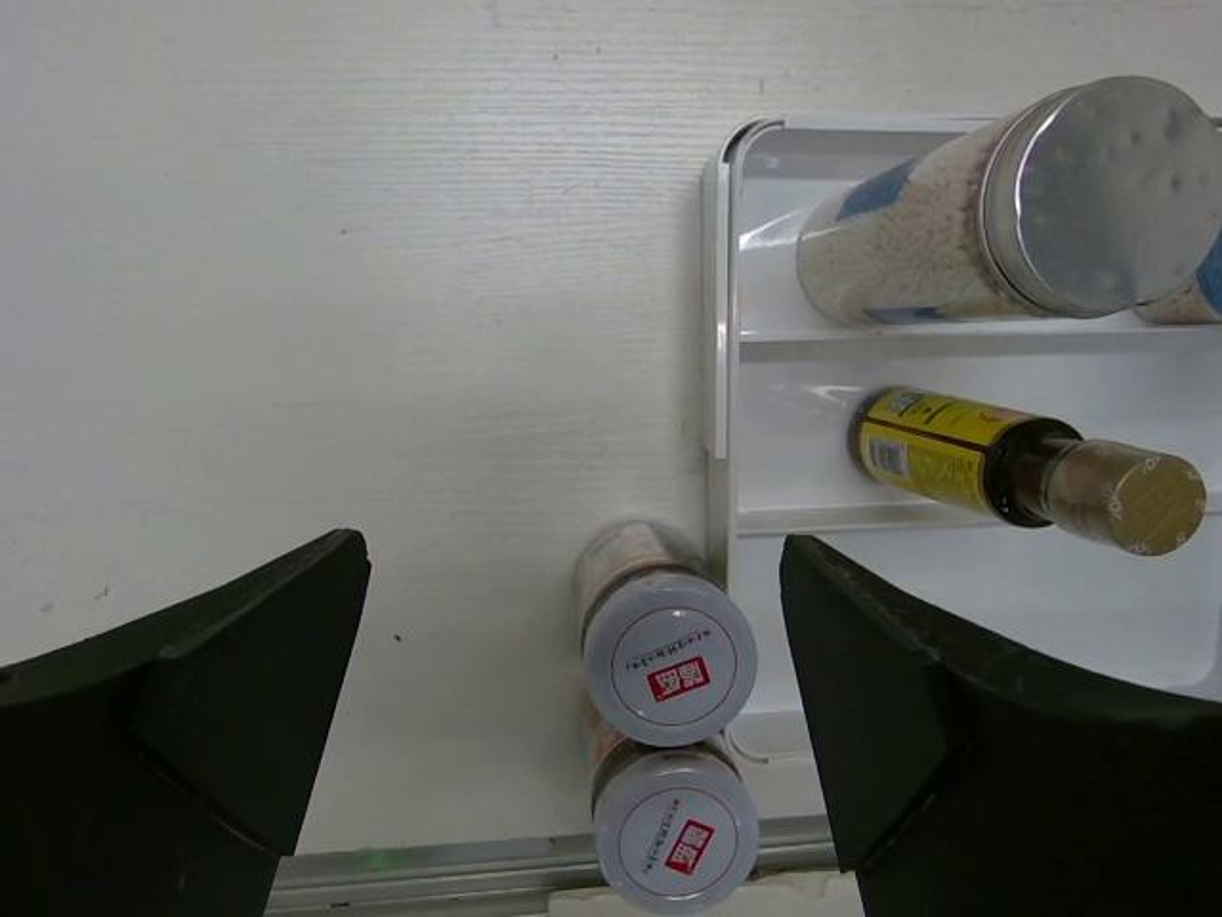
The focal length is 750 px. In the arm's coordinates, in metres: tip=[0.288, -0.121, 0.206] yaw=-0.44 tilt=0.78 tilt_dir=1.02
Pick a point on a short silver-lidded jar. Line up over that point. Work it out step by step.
Short silver-lidded jar: at (1075, 209)
Going straight down, the gripper lands at: (543, 454)
Offset right in the image ≈ 0.127 m
Offset up in the image ≈ 0.075 m
Image right, in the arm's axes = (cos(yaw), sin(yaw)) = (cos(-0.44), sin(-0.44)) = (0.905, -0.426)
Image up, in the arm's axes = (-sin(yaw), cos(yaw)) = (0.426, 0.905)
Move = offset right × image right + offset up × image up = 0.127 × (0.905, -0.426) + 0.075 × (0.426, 0.905) = (0.147, 0.014) m
New position = tip + move = (0.288, -0.121) + (0.147, 0.014) = (0.435, -0.107) m
Distance to move = √(0.147² + 0.014²) = 0.148 m
Already lined up (within 0.02 m)? 0.148 ≥ 0.02, so no
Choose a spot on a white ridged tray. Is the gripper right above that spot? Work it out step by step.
White ridged tray: at (787, 373)
Going straight down, the gripper lands at: (543, 454)
Offset right in the image ≈ 0.110 m
Offset up in the image ≈ 0.036 m
Image right, in the arm's axes = (cos(yaw), sin(yaw)) = (cos(-0.44), sin(-0.44)) = (0.905, -0.426)
Image up, in the arm's axes = (-sin(yaw), cos(yaw)) = (0.426, 0.905)
Move = offset right × image right + offset up × image up = 0.110 × (0.905, -0.426) + 0.036 × (0.426, 0.905) = (0.115, -0.014) m
New position = tip + move = (0.288, -0.121) + (0.115, -0.014) = (0.403, -0.135) m
Distance to move = √(0.115² + (-0.014)²) = 0.116 m
Lined up (within 0.02 m)? 0.116 ≥ 0.02, so no
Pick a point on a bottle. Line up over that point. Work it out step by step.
Bottle: at (1016, 467)
Going straight down, the gripper lands at: (543, 454)
Offset right in the image ≈ 0.145 m
Offset up in the image ≈ 0.006 m
Image right, in the arm's axes = (cos(yaw), sin(yaw)) = (cos(-0.44), sin(-0.44)) = (0.905, -0.426)
Image up, in the arm's axes = (-sin(yaw), cos(yaw)) = (0.426, 0.905)
Move = offset right × image right + offset up × image up = 0.145 × (0.905, -0.426) + 0.006 × (0.426, 0.905) = (0.134, -0.056) m
New position = tip + move = (0.288, -0.121) + (0.134, -0.056) = (0.422, -0.177) m
Distance to move = √(0.134² + (-0.056)²) = 0.145 m
Already lined up (within 0.02 m)? 0.145 ≥ 0.02, so no
